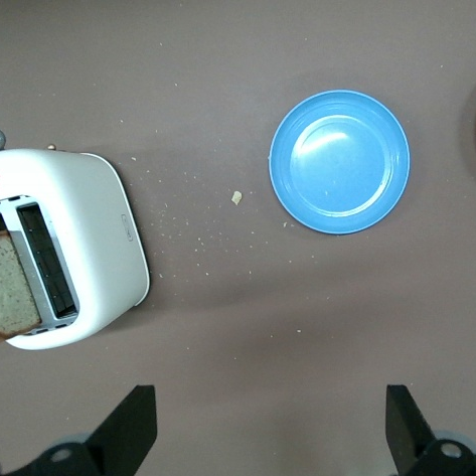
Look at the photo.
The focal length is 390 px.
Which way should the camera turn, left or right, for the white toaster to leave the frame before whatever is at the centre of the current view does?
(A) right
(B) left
(A) right
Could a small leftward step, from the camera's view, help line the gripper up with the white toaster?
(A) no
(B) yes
(B) yes
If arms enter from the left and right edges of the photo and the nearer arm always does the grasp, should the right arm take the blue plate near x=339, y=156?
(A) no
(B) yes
(B) yes
